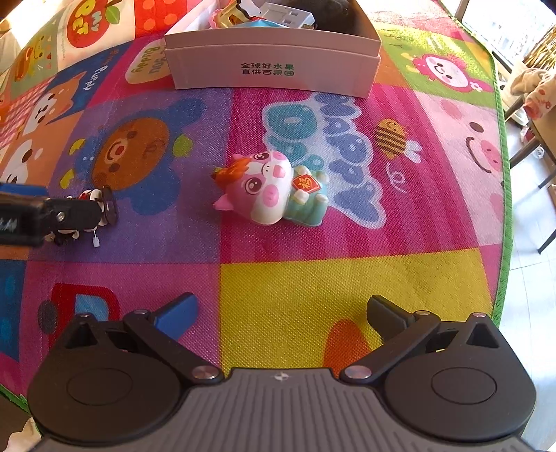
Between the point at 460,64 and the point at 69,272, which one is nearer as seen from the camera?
the point at 69,272

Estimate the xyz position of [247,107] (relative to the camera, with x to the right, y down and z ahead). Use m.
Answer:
(-0.031, -0.115, 0.213)

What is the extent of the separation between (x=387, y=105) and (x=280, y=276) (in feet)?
0.65

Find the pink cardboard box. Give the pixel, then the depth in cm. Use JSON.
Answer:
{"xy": [271, 70], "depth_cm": 20.1}

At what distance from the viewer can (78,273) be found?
0.495 feet

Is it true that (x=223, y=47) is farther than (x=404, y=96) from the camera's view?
No

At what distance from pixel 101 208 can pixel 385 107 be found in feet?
0.87

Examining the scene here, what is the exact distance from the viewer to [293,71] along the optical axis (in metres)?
0.20

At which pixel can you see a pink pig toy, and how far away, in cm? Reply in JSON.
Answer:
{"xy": [271, 187], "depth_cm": 13.9}

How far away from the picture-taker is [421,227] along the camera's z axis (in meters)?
0.17

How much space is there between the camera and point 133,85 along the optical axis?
0.24m

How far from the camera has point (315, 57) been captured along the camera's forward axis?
18.5 centimetres

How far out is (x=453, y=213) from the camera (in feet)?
0.58

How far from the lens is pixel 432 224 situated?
0.563 feet

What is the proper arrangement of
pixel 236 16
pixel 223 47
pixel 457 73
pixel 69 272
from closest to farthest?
1. pixel 69 272
2. pixel 223 47
3. pixel 236 16
4. pixel 457 73

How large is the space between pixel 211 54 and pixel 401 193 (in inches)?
7.94

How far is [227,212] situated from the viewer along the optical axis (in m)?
0.17

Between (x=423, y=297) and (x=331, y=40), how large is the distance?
0.21 metres

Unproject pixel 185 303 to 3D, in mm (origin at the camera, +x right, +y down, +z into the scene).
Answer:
(-48, 34, 120)
